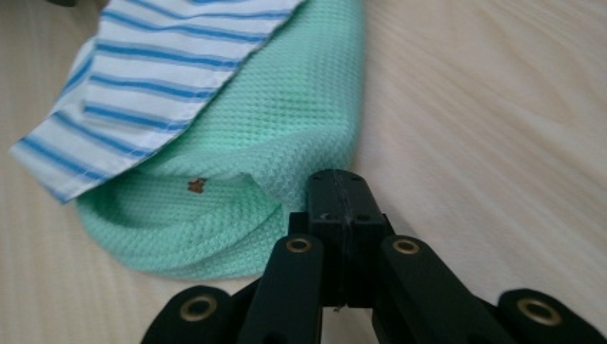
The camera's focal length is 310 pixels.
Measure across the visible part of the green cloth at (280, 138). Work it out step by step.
Real size ≈ 11.5 cm
Endpoints: (131, 267), (361, 69)
Size in the image = √((361 − 131)² + (267 − 69)²) = 303 px
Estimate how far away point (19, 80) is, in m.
0.180
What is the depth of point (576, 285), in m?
0.098
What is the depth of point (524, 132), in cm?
12.0
